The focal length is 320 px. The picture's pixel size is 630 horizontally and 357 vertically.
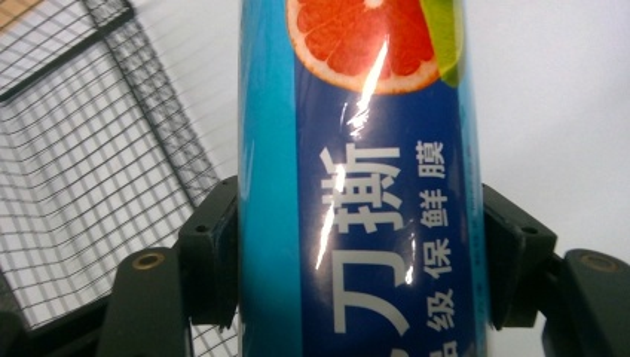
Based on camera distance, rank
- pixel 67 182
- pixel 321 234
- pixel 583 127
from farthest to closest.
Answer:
pixel 67 182 > pixel 583 127 > pixel 321 234

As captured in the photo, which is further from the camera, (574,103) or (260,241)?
(574,103)

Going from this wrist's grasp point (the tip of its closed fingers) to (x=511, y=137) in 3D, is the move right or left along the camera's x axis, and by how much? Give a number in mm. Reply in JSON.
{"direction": "right", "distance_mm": 132}

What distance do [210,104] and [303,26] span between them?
0.731 ft

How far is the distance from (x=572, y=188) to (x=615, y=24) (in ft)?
0.39

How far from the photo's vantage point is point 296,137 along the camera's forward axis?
6.3 centimetres

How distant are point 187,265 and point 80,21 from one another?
33.5cm

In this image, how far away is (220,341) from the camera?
0.833ft

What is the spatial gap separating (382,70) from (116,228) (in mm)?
293

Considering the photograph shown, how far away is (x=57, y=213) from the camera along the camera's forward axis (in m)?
0.29

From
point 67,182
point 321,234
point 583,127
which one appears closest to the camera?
point 321,234

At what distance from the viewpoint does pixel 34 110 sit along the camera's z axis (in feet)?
0.99

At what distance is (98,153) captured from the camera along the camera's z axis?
287mm

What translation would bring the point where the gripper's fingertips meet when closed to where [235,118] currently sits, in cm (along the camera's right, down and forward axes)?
(-7.5, -5.7, 15.0)

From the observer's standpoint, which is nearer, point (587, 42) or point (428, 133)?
point (428, 133)

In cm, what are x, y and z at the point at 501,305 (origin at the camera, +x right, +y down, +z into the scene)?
(4.3, 2.9, 7.4)

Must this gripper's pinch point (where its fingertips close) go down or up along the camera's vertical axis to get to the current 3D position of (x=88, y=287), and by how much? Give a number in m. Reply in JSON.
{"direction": "down", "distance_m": 0.088}

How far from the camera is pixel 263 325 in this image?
0.212 feet

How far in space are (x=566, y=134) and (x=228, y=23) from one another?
27.3 cm

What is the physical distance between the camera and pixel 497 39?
23.6cm

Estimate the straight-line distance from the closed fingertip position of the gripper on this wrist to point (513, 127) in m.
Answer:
0.18

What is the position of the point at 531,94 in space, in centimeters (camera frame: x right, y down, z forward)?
(15.6, -6.1, 23.1)

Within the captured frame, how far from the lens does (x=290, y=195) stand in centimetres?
6.3

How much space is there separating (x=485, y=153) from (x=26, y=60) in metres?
0.42

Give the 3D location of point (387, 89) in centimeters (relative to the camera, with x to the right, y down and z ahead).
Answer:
(1.4, -1.7, 6.2)

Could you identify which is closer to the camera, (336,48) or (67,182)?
(336,48)

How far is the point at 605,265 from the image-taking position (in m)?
0.06
